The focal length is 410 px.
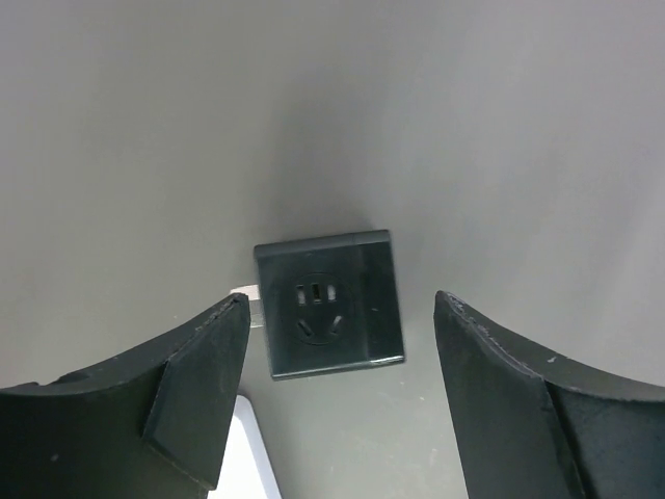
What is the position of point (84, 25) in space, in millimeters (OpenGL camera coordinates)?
(-138, 122, -219)

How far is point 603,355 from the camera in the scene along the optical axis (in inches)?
9.01

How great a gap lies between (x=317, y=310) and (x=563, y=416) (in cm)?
11.8

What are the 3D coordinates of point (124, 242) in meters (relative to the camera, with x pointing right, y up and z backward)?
(-0.119, 0.004, -0.225)

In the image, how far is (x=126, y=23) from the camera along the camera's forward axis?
0.717 feet

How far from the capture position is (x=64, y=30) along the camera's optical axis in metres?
0.219

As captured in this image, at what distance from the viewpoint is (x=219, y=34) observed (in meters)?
0.219

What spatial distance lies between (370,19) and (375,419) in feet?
0.728

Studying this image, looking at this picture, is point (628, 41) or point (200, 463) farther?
point (628, 41)

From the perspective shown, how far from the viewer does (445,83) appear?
220mm

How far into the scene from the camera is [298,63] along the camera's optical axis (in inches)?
8.65

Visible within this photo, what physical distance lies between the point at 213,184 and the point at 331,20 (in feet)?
0.361

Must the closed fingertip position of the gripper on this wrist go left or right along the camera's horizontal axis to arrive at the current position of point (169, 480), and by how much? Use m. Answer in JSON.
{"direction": "left", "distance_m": 0.036}

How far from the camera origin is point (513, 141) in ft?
0.728

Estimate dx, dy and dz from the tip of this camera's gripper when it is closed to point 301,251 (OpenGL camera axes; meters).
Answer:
(-0.016, 0.019, -0.019)

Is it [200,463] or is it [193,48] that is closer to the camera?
[200,463]

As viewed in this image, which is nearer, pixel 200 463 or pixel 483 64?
pixel 200 463

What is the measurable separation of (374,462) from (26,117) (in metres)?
0.274

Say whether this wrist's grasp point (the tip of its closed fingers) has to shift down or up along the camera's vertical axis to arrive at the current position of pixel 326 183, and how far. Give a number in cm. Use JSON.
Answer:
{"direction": "up", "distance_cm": 5.6}

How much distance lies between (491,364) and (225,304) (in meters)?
0.082

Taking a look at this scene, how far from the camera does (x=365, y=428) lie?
0.758 ft

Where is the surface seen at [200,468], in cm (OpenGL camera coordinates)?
(-3.4, -5.4, -10.0)

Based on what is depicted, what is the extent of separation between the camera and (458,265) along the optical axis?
22.6 cm

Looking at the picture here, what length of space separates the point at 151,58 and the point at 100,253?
0.364 feet

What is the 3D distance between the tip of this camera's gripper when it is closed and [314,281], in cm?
2.3
